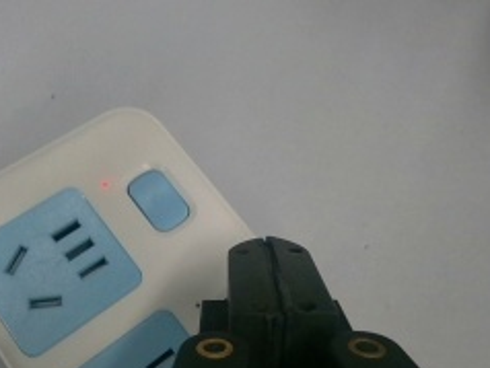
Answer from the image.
[request] which is wider irl, the outermost blue socket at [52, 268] or the small blue switch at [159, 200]?
Options: the outermost blue socket | the small blue switch
[reply] the outermost blue socket
[request] To bring the small blue switch to the outermost blue socket, is the motion to the right or to the left in the image?
Options: right | left
[reply] left
[request] In the image, going from the outermost blue socket to the small blue switch, is the direction up or down?
Options: down | up
[reply] up
